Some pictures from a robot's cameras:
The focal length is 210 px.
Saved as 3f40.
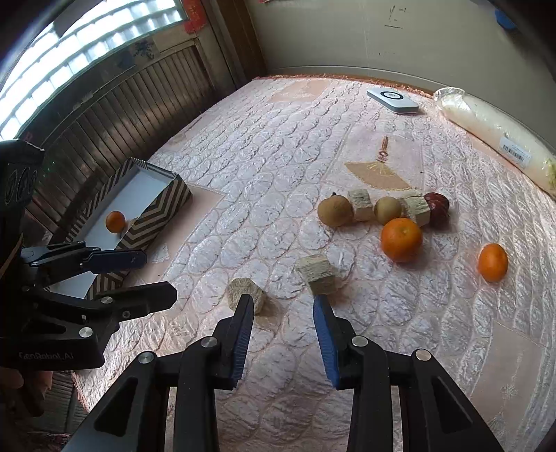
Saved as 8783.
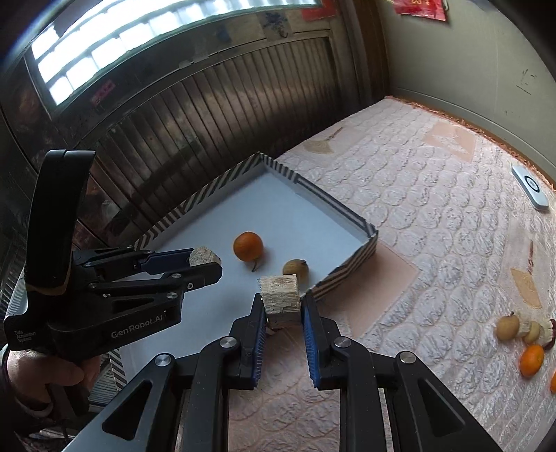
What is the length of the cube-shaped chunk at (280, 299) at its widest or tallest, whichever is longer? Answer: 2.9 centimeters
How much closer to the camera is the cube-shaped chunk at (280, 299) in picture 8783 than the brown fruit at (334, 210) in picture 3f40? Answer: 5.7 centimeters
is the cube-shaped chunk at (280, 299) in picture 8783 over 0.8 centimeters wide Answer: yes
